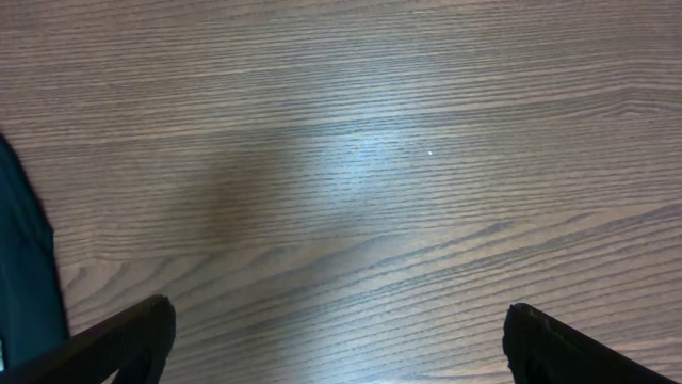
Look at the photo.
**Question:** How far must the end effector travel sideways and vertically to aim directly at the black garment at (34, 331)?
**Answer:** The offset is 22.5 centimetres to the left and 12.9 centimetres down.

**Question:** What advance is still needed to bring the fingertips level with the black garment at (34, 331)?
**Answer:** The black garment at (34, 331) is 10.9 centimetres ahead.

